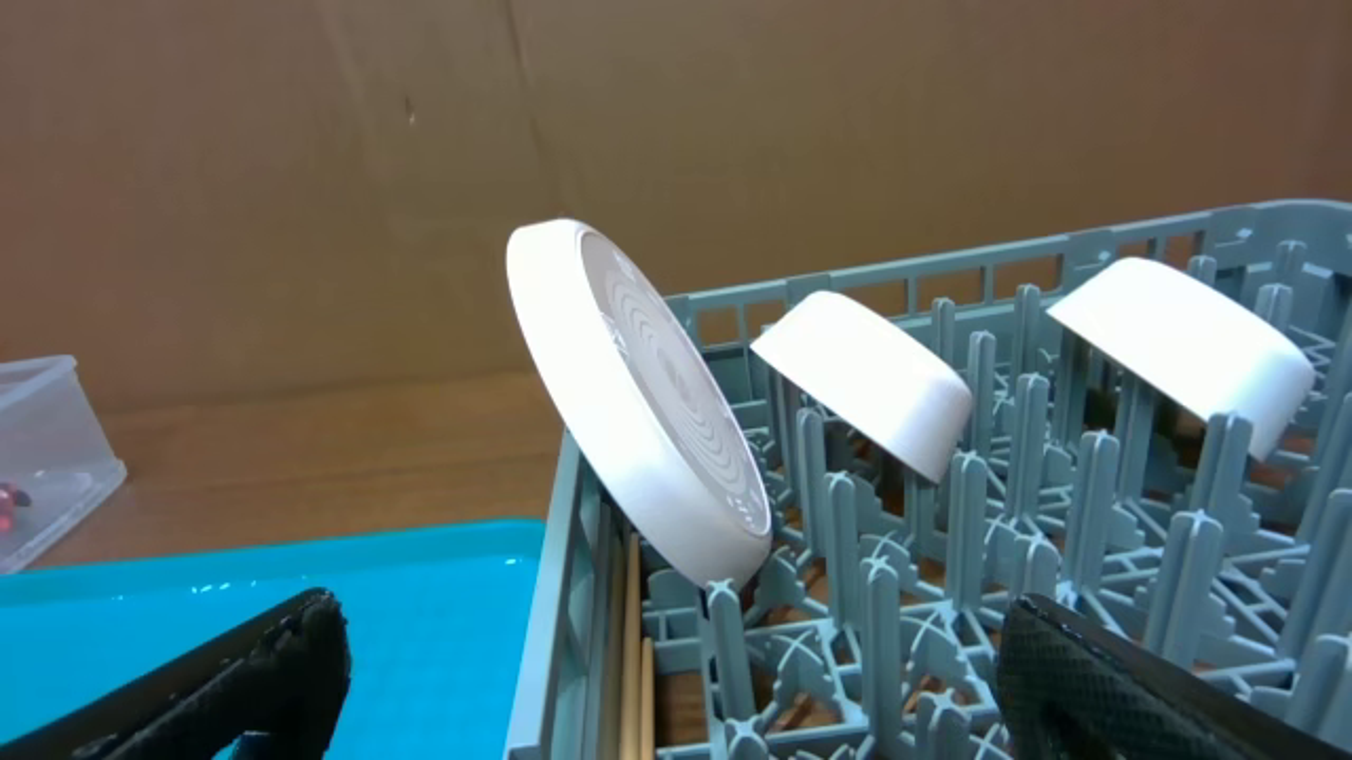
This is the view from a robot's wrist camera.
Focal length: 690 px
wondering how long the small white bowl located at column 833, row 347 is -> It's 100 millimeters long.
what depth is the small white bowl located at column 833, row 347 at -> It's about 315 millimeters away.
